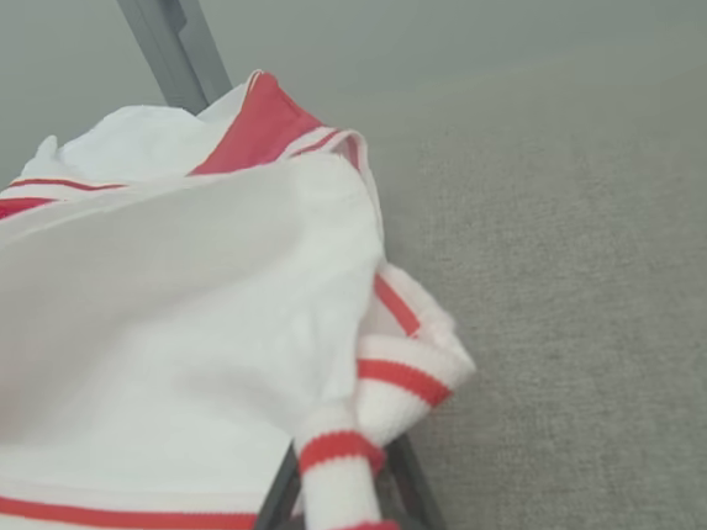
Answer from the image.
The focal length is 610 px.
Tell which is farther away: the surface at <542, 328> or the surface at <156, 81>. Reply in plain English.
Probably the surface at <156, 81>.
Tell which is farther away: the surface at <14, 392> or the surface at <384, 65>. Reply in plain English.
Probably the surface at <384, 65>.
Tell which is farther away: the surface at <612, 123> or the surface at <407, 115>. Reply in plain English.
Probably the surface at <407, 115>.
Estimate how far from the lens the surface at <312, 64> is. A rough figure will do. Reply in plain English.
It's 0.65 metres away.
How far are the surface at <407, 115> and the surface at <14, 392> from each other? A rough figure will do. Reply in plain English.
Best guess: 0.22 metres.
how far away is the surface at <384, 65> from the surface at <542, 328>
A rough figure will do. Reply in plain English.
Roughly 0.52 metres.
